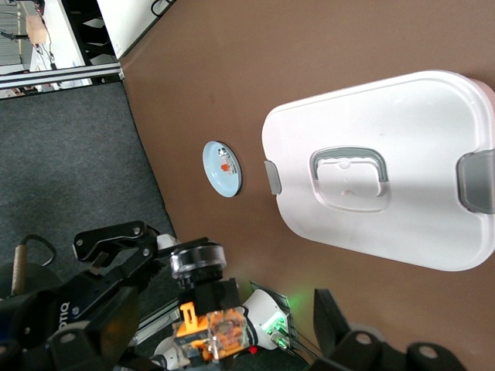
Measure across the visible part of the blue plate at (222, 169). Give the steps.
Real size: about 18.1 cm
Endpoints: (211, 142), (233, 195)
Size in the image = sqrt((233 - 211)^2 + (195 - 142)^2) = 57 px
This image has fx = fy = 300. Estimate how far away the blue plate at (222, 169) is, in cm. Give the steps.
Depth = focal length * real size / size in the image = 300 * 18.1 / 57 = 95.3 cm
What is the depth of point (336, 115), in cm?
39.8
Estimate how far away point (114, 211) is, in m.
1.41
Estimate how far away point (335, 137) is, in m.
0.41
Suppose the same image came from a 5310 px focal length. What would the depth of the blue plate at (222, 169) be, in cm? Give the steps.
Depth = focal length * real size / size in the image = 5310 * 18.1 / 57 = 1686.2 cm
